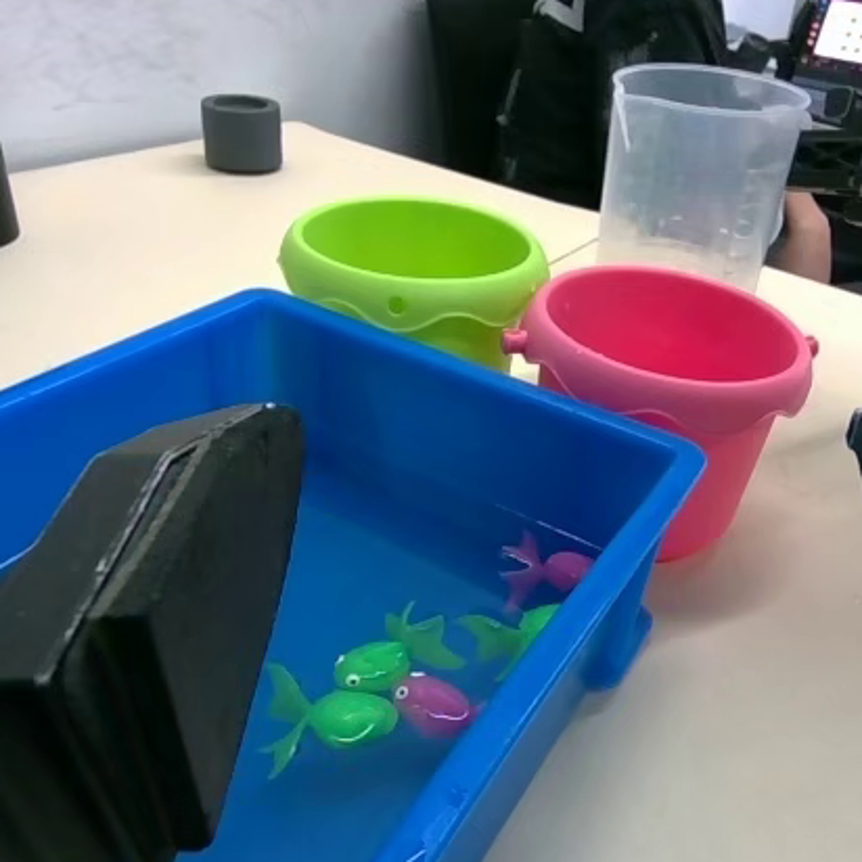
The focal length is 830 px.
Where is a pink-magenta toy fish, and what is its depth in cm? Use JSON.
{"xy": [425, 699], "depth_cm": 25.9}
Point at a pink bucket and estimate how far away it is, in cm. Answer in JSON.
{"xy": [672, 350], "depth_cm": 39.6}
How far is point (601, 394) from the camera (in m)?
0.310
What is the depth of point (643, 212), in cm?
43.9
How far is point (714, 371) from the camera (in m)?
0.389
